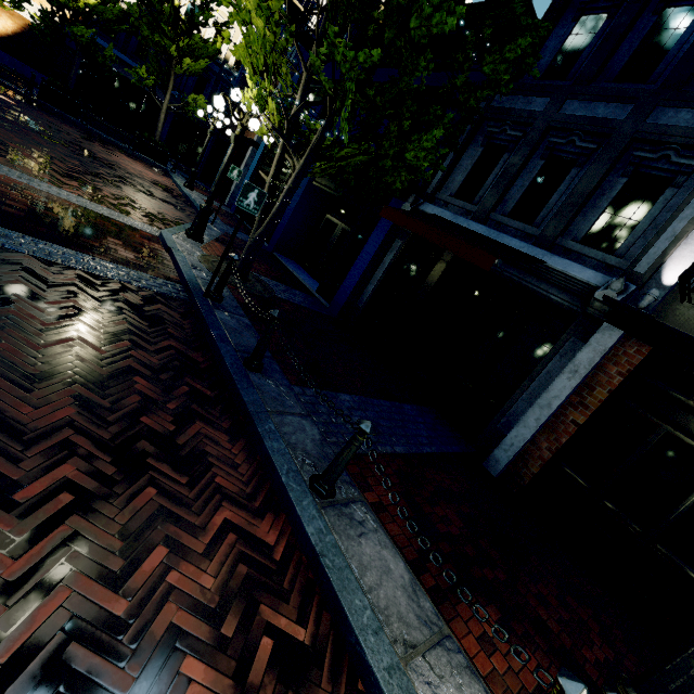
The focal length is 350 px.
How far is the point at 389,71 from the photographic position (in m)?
10.9

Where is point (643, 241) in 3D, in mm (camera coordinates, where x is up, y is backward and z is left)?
(1728, -5672, -4848)

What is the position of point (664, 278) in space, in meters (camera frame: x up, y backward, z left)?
(1.05, -5.31, -4.85)

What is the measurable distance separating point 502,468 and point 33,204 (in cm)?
899

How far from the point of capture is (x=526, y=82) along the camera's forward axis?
7516 mm

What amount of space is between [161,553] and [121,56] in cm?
2837

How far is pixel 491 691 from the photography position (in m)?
2.53

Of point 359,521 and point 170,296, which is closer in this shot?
point 359,521

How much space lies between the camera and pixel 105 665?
1666 mm

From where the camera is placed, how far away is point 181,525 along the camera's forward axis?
245cm

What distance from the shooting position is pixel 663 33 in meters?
6.37

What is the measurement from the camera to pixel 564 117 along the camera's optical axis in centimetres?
679

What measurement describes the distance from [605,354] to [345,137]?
5.10m

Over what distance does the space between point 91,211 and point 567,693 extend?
9.05m

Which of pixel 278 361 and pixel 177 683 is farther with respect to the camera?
pixel 278 361

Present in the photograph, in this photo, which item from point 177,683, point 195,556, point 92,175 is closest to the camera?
point 177,683

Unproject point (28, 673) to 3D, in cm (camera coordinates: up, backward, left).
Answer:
(-143, -152, 139)

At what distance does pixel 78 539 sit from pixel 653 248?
768 centimetres

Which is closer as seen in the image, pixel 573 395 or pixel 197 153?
pixel 573 395

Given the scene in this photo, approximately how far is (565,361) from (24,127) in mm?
14667

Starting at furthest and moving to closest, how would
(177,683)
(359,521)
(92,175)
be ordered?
(92,175) > (359,521) > (177,683)

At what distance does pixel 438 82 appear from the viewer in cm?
934

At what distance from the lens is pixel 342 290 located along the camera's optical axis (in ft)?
32.3
